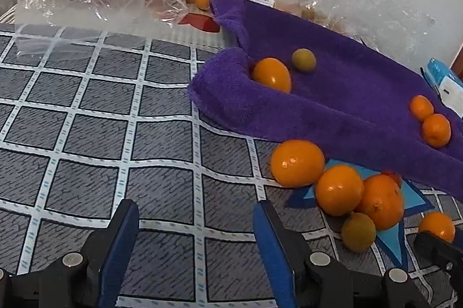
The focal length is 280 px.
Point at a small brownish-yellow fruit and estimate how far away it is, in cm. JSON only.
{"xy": [359, 230], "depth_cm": 13.8}
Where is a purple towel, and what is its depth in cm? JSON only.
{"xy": [349, 106], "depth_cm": 25.5}
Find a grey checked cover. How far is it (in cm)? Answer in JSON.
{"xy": [6, 157], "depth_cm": 13.7}
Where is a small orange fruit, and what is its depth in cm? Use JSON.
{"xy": [296, 161], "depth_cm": 15.9}
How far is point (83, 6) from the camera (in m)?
0.239
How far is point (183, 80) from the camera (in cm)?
21.7
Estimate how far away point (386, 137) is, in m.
0.182
